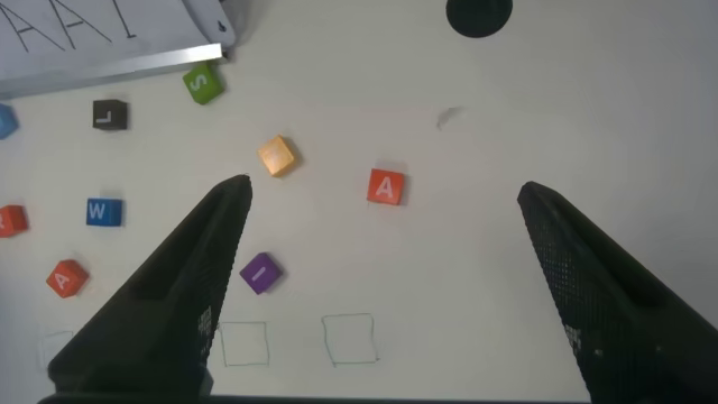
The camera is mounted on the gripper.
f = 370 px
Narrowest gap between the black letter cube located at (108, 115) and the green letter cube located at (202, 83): 0.079 metres
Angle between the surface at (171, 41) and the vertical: 31 degrees
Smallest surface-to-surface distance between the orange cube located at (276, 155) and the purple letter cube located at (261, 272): 0.075 metres
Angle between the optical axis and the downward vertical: 9 degrees
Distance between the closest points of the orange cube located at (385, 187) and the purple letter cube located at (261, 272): 0.111 metres
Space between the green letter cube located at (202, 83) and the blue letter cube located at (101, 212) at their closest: 0.139 metres
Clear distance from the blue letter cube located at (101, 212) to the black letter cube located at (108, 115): 0.074 metres
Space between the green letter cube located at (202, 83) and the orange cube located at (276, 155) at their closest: 0.077 metres
